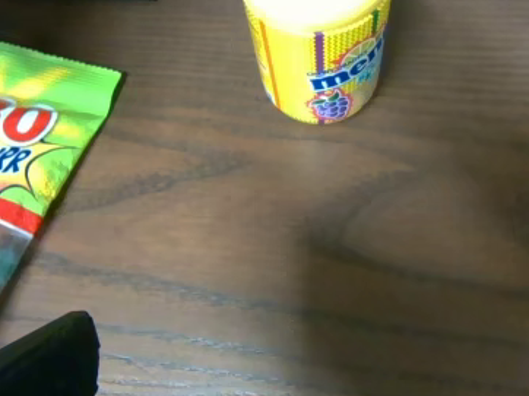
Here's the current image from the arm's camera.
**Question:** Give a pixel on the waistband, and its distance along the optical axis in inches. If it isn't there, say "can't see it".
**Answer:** can't see it

**Question:** Does the tub at (x=313, y=13) lie closer than 7 inches to the tips of the claw? If it isn't there, say "can't see it".
**Answer:** yes

